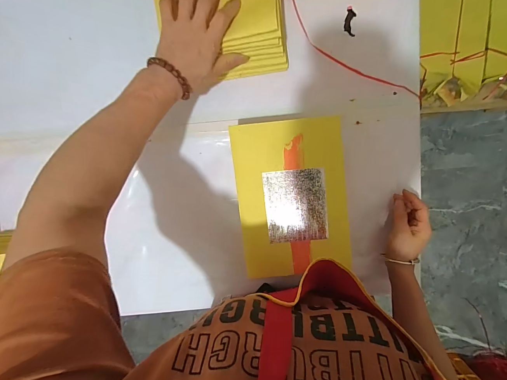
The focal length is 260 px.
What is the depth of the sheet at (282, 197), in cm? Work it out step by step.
Edges: (283, 119), (299, 275)
Physical size ≈ 22.8 cm
Size in pixels = sqrt((299 - 283)^2 + (275 - 119)^2) = 157 px
Distance = focal length * physical size / size in pixels = 260 * 22.8 / 157 = 37.8 cm
